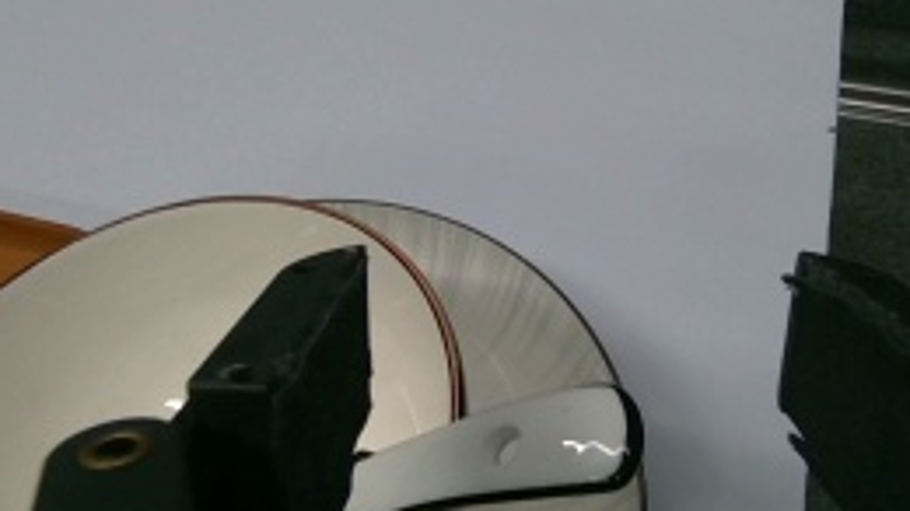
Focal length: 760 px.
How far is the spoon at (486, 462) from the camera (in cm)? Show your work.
True size ≈ 1.3 cm
Endpoints: (478, 415), (493, 497)
Size in the image = sqrt((493 - 478)^2 + (497 - 415)^2) = 83 px
Distance from the camera = focal length * true size / size in the image = 760 * 1.3 / 83 = 11.9 cm
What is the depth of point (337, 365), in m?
0.084
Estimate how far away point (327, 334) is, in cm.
8.1
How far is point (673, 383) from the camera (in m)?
0.216
